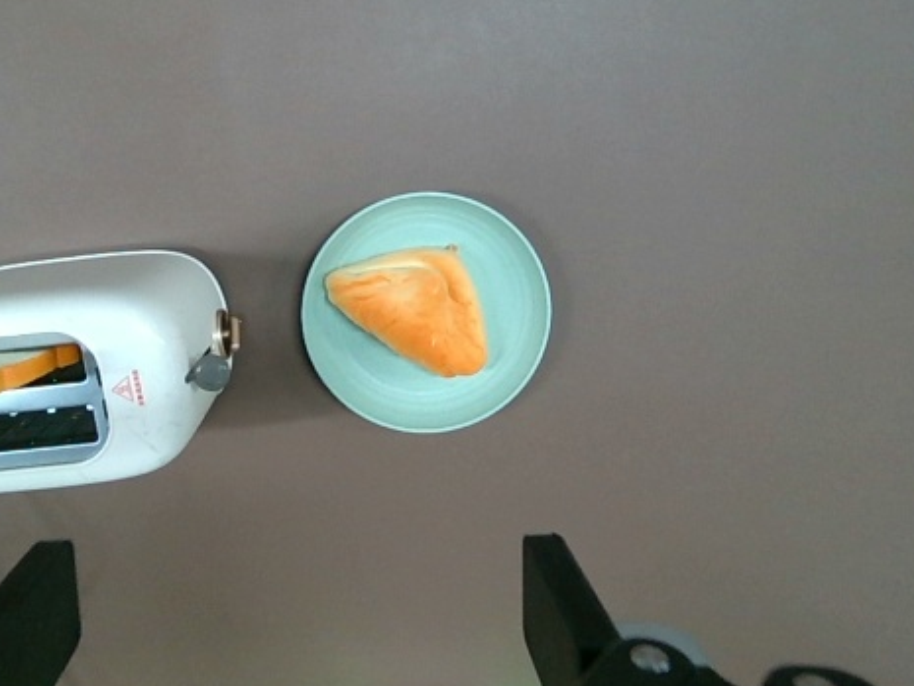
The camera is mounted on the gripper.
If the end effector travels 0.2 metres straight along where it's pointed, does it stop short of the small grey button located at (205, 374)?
yes

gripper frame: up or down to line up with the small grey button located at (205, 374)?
down

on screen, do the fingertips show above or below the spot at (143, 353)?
below

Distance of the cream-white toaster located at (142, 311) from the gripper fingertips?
0.35 metres

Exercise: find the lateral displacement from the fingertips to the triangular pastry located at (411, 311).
0.05 metres to the right

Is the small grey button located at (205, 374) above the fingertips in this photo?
yes

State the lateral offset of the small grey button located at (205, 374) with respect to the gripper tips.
0.09 metres to the left

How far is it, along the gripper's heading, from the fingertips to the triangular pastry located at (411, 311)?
0.43 metres

